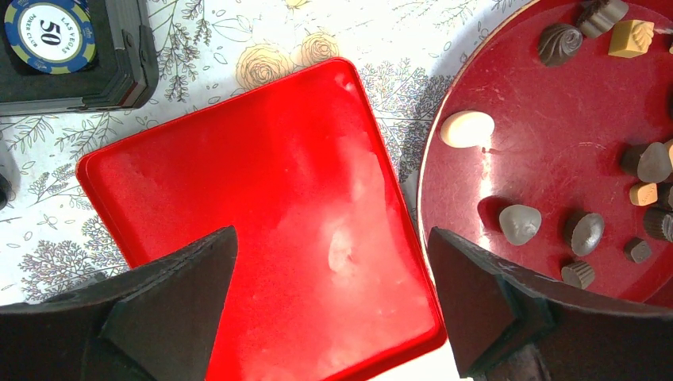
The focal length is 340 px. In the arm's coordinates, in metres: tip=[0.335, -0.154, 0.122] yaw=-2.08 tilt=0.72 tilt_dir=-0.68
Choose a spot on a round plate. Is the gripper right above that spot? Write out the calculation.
Round plate: at (585, 107)
Spot straight below the gripper: (313, 195)
Error right in the picture ≈ 0.216 m
Error up in the picture ≈ 0.068 m
Picture right, in the arm's axes = (cos(yaw), sin(yaw)) = (cos(-2.08), sin(-2.08)) = (-0.487, -0.873)
Picture up, in the arm's axes = (-sin(yaw), cos(yaw)) = (0.873, -0.487)
Move = error right · picture right + error up · picture up = 0.216 · (-0.487, -0.873) + 0.068 · (0.873, -0.487) = (-0.046, -0.222) m
Goal = tip + move = (0.335, -0.154) + (-0.046, -0.222) = (0.289, -0.376) m
Length of the move = √((-0.046)² + (-0.222)²) = 0.227 m
Lined up (within 0.02 m)? 0.227 ≥ 0.02, so no
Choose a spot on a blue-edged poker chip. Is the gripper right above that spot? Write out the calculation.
Blue-edged poker chip: at (48, 24)
Spot straight below the gripper: (313, 195)
Error right in the picture ≈ -0.138 m
Error up in the picture ≈ 0.100 m
Picture right, in the arm's axes = (cos(yaw), sin(yaw)) = (cos(-2.08), sin(-2.08)) = (-0.487, -0.873)
Picture up, in the arm's axes = (-sin(yaw), cos(yaw)) = (0.873, -0.487)
Move = error right · picture right + error up · picture up = -0.138 · (-0.487, -0.873) + 0.100 · (0.873, -0.487) = (0.155, 0.072) m
Goal = tip + move = (0.335, -0.154) + (0.155, 0.072) = (0.490, -0.082) m
Length of the move = √(0.155² + 0.072²) = 0.171 m
Lined up (within 0.02 m)? 0.171 ≥ 0.02, so no
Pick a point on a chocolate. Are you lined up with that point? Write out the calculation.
Chocolate: at (559, 44)
Spot straight below the gripper: (313, 195)
Error right in the picture ≈ 0.174 m
Error up in the picture ≈ 0.110 m
Picture right, in the arm's axes = (cos(yaw), sin(yaw)) = (cos(-2.08), sin(-2.08)) = (-0.487, -0.873)
Picture up, in the arm's axes = (-sin(yaw), cos(yaw)) = (0.873, -0.487)
Move = error right · picture right + error up · picture up = 0.174 · (-0.487, -0.873) + 0.110 · (0.873, -0.487) = (0.011, -0.205) m
Goal = tip + move = (0.335, -0.154) + (0.011, -0.205) = (0.346, -0.359) m
Length of the move = √(0.011² + (-0.205)²) = 0.205 m
Lined up (within 0.02 m)? 0.205 ≥ 0.02, so no
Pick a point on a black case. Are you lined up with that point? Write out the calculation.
Black case: at (113, 85)
Spot straight below the gripper: (313, 195)
Error right in the picture ≈ -0.109 m
Error up in the picture ≈ 0.071 m
Picture right, in the arm's axes = (cos(yaw), sin(yaw)) = (cos(-2.08), sin(-2.08)) = (-0.487, -0.873)
Picture up, in the arm's axes = (-sin(yaw), cos(yaw)) = (0.873, -0.487)
Move = error right · picture right + error up · picture up = -0.109 · (-0.487, -0.873) + 0.071 · (0.873, -0.487) = (0.115, 0.061) m
Goal = tip + move = (0.335, -0.154) + (0.115, 0.061) = (0.450, -0.093) m
Length of the move = √(0.115² + 0.061²) = 0.130 m
Lined up (within 0.02 m)? 0.130 ≥ 0.02, so no
